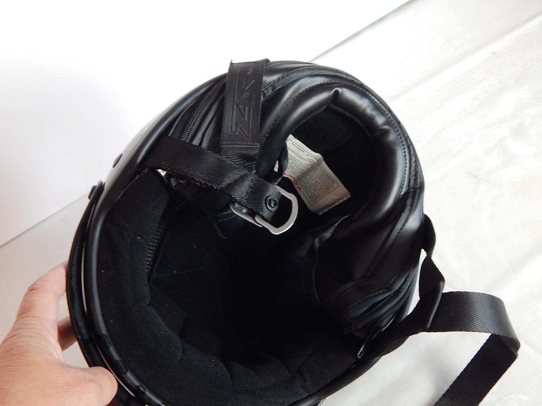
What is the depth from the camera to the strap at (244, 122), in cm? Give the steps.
Edges: (248, 62), (237, 164)
Physical size parallel to the image plane ≈ 7.0 cm
Size in the image = √((248 − 237)² + (164 − 62)²) = 103 px
Focal length ≈ 590 px
Depth = focal length × physical size / size in the image = 590 × 7.0 / 103 = 40.1 cm
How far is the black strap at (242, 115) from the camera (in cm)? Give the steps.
Edges: (249, 61), (238, 164)
Physical size parallel to the image plane ≈ 7.0 cm
Size in the image = √((249 − 238)² + (164 − 61)²) = 104 px
Depth = focal length × physical size / size in the image = 590 × 7.0 / 104 = 39.7 cm
